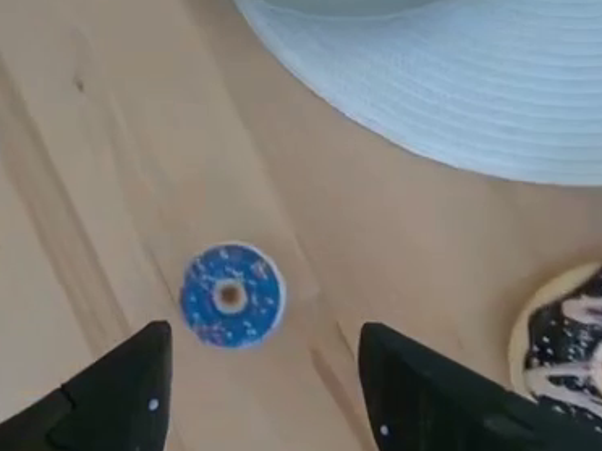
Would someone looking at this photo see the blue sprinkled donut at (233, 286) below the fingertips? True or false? False.
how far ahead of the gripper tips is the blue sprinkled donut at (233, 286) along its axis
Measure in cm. 12 cm from the fingertips.
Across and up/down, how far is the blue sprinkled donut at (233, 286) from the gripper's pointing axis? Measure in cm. Go 1 cm left and 3 cm down.
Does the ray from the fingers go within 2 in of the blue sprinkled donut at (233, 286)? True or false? true
